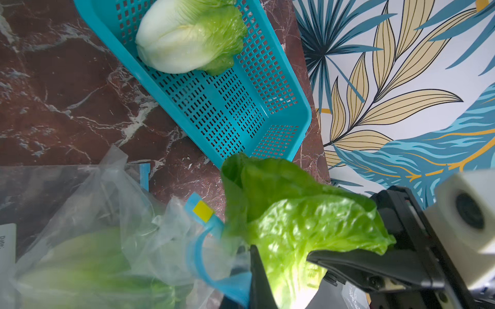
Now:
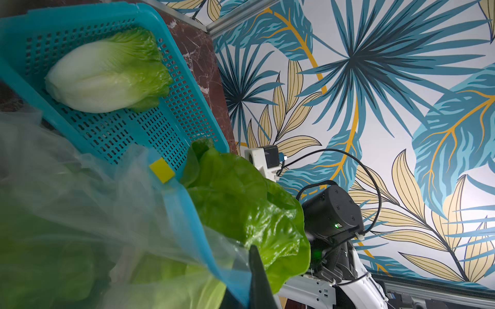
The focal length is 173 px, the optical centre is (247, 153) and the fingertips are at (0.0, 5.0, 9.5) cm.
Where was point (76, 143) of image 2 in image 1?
[166, 108]
